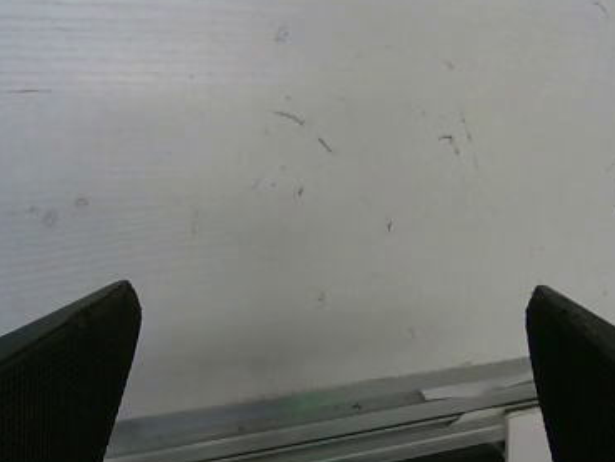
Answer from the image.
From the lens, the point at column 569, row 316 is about 11.9 centimetres away.
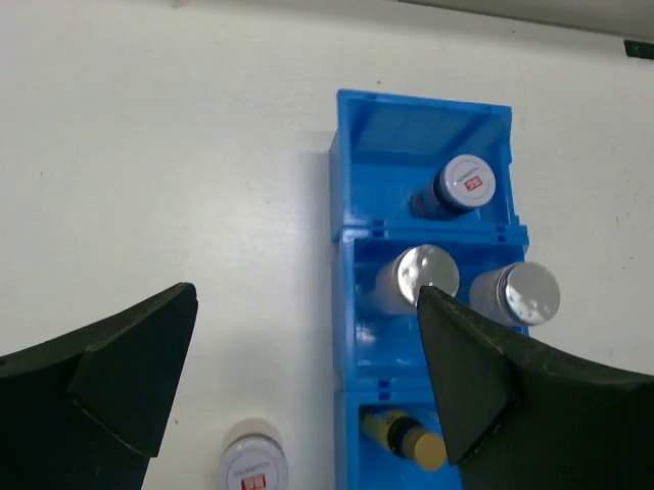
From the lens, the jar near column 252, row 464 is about 33.9 centimetres away.
